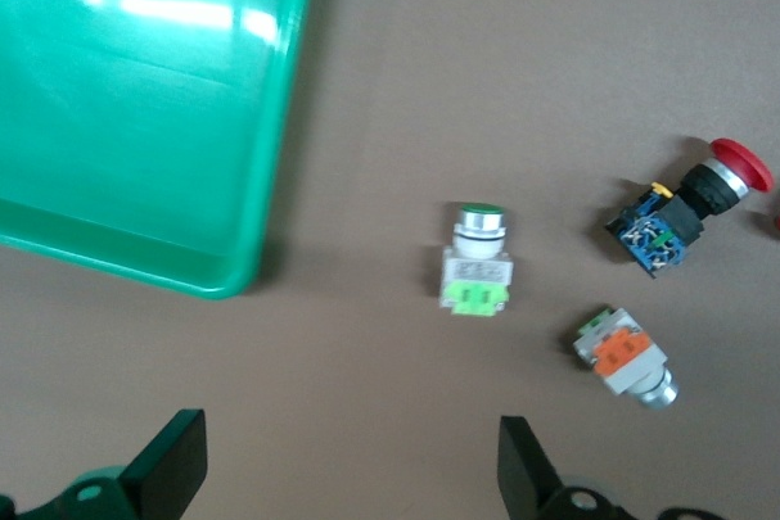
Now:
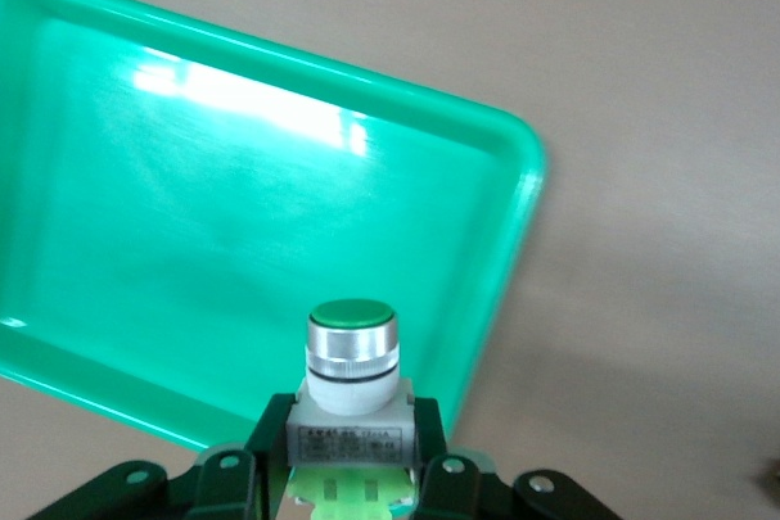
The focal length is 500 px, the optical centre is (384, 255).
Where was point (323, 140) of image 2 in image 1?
out of view
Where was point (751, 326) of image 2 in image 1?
[569, 65]
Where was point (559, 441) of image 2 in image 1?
[392, 211]
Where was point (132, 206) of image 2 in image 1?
out of view
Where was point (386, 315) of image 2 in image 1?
moved
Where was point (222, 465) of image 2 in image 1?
on the gripper
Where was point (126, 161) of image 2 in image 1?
out of view
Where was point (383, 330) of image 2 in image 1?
moved
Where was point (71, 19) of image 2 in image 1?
out of view
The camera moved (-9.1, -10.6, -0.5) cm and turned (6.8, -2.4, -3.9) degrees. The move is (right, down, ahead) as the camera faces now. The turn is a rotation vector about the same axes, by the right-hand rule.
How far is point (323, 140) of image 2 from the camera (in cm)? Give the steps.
Match in image 1: out of view, so can't triangulate
Depth: about 29.5 cm
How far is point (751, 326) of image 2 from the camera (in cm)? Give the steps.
Match in image 1: (569, 65)
Lens distortion: small
Corrected for the turn = (569, 65) rotated by (-6.8, 2.4, 3.9) degrees = (596, 141)
Parallax in y = 141 - 326 = -185 px
Pixels from centre = 141 - 255 = -114 px
Depth = (focal length * move down - pixels from centre * move ahead) / parallax = (500 * (-10.6) - (-114) * (-0.5)) / (-185) = (-5300 - 57) / (-185) = -5357 / (-185) = 29.0 cm
